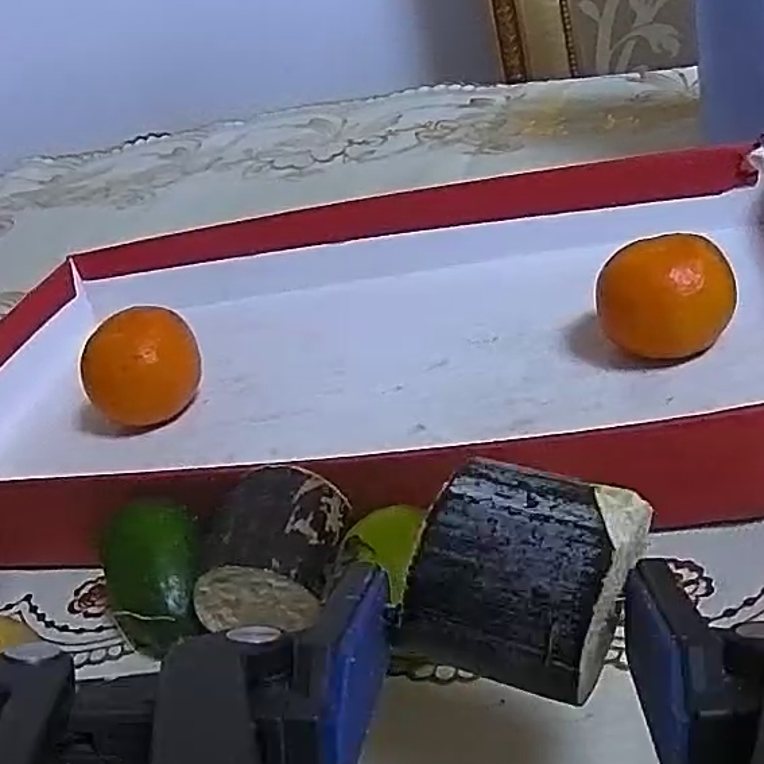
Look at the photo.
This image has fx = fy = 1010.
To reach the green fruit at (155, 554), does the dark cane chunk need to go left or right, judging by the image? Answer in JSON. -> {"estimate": "left"}
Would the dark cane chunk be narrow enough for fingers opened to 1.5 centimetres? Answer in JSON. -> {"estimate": false}
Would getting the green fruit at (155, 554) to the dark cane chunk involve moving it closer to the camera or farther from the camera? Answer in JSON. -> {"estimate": "closer"}
